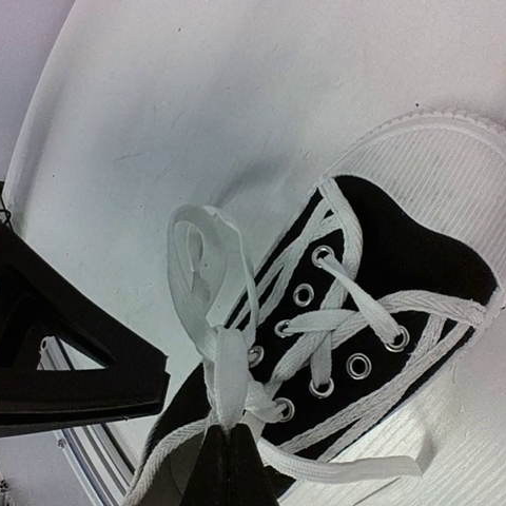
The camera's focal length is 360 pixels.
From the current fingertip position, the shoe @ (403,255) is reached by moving 55 mm to the right, 37 mm up and 39 mm forward.
